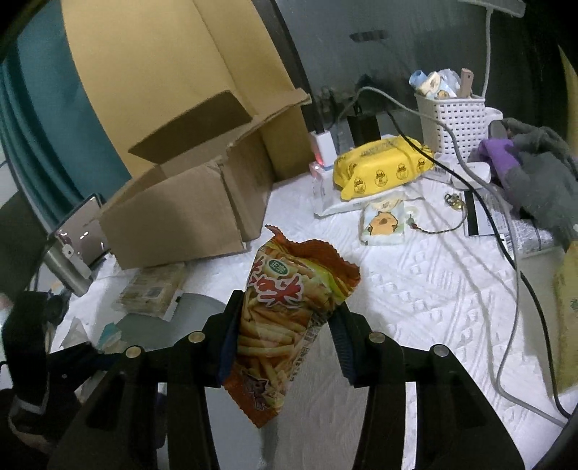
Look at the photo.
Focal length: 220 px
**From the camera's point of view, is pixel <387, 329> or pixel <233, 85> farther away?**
Pixel <233, 85> is further.

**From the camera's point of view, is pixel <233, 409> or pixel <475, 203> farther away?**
Pixel <475, 203> is further.

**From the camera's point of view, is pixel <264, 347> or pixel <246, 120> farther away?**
Pixel <246, 120> is further.

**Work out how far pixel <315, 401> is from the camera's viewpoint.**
Estimated at 0.126 m.

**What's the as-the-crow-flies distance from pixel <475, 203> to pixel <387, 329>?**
Estimated: 0.187 m.

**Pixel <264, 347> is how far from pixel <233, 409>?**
approx 0.106 m

